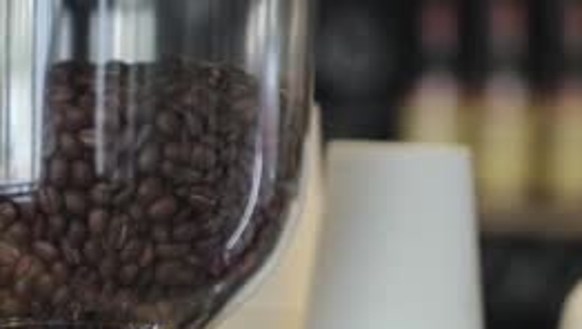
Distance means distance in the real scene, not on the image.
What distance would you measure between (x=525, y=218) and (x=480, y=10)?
53 cm

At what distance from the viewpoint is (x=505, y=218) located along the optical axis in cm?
371

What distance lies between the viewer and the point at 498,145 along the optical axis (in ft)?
12.2

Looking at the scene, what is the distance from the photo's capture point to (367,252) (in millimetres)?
1125

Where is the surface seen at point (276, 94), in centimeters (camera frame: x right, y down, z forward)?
(-1, -4, 98)

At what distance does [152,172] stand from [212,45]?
76 millimetres

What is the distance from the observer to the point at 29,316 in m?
0.94

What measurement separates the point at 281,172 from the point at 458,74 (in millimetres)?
3060

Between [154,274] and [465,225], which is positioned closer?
[154,274]

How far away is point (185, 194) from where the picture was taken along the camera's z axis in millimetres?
931

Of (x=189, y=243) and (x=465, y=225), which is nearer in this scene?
(x=189, y=243)

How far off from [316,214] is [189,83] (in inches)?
11.6

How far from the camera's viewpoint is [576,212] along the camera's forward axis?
3609 millimetres

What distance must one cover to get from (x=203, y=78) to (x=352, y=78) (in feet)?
10.8

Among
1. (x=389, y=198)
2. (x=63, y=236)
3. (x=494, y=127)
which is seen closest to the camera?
(x=63, y=236)

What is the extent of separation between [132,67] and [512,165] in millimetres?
2816

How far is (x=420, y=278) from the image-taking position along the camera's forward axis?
112 centimetres

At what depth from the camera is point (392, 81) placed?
13.7 ft

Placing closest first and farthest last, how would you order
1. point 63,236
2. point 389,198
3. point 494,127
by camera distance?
point 63,236 < point 389,198 < point 494,127

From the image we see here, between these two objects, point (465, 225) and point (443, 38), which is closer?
point (465, 225)

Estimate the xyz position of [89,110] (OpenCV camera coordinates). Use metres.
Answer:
(-0.10, -0.03, 0.91)

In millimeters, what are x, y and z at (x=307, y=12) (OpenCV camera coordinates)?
(9, -81, 1022)

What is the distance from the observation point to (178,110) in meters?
0.92
